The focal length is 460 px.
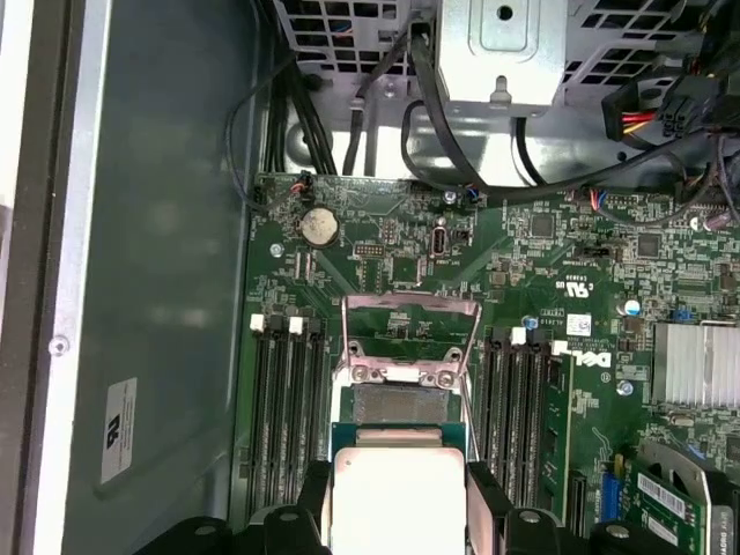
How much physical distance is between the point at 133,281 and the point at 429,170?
17.8cm

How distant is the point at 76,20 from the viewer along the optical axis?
109mm

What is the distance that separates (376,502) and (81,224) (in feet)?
0.38

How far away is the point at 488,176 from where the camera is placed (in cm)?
26.8

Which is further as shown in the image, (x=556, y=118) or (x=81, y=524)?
(x=556, y=118)

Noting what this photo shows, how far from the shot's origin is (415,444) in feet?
0.49

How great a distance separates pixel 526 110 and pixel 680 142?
10.8 cm

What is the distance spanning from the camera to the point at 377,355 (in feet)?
0.83

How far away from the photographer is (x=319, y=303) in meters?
0.26

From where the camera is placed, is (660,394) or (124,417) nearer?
(124,417)

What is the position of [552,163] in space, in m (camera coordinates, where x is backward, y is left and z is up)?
(-0.265, -0.106, 0.070)

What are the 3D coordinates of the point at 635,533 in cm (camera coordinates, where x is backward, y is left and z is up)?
(-9.8, -5.8, -5.4)

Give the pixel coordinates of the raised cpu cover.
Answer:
(412, 303)

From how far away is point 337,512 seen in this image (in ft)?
0.47

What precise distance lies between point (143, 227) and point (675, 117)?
191mm

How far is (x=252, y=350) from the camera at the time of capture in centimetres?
25.4

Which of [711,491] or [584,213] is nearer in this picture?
[711,491]

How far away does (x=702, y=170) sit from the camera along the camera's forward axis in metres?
0.25
